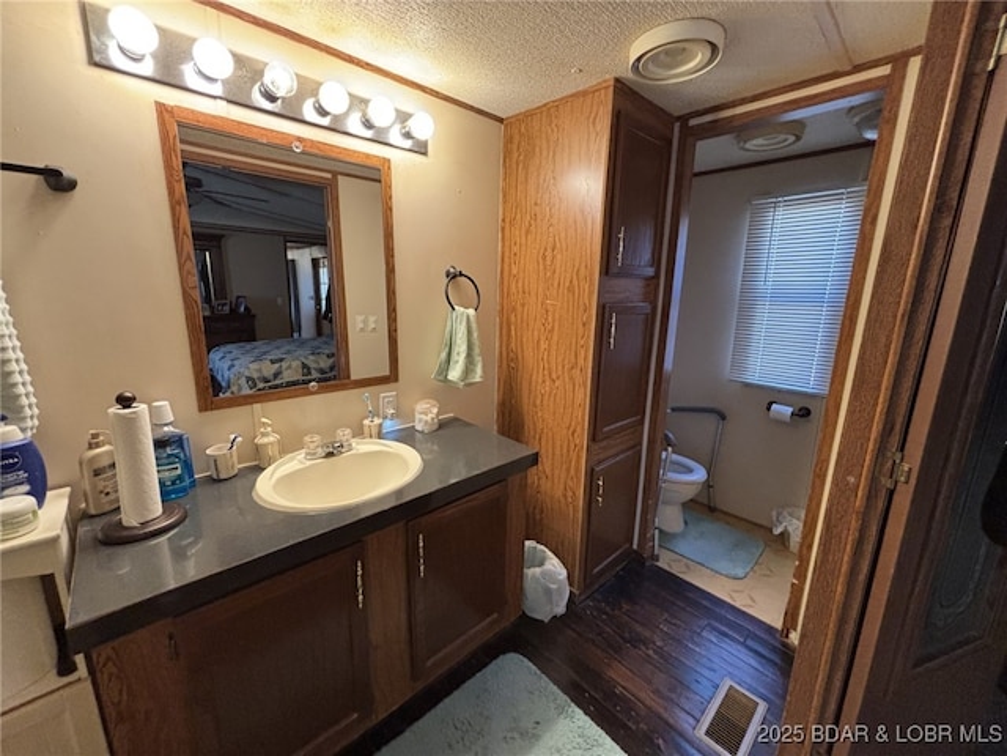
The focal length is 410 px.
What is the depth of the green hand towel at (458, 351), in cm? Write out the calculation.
Edge pixels: (474, 309), (455, 386)
True span ≈ 35.1 cm
Span in pixels = √((474 - 455)² + (386 - 309)²) = 79 px
Depth = focal length × true span / span in pixels = 410 × 35.1 / 79 = 182.2 cm
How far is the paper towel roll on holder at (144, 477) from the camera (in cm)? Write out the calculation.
Edge pixels: (131, 392), (118, 545)
True span ≈ 37.5 cm
Span in pixels = √((131 - 118)² + (545 - 392)²) = 154 px
Depth = focal length × true span / span in pixels = 410 × 37.5 / 154 = 99.8 cm
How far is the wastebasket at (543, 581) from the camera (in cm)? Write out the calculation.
Edge pixels: (546, 547), (544, 622)
True span ≈ 33.4 cm
Span in pixels = √((546 - 544)² + (622 - 547)²) = 75 px
Depth = focal length × true span / span in pixels = 410 × 33.4 / 75 = 182.6 cm
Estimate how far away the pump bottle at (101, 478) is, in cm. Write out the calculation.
Edge pixels: (93, 429), (102, 514)
True span ≈ 22.4 cm
Span in pixels = √((102 - 93)² + (514 - 429)²) = 85 px
Depth = focal length × true span / span in pixels = 410 × 22.4 / 85 = 108.0 cm
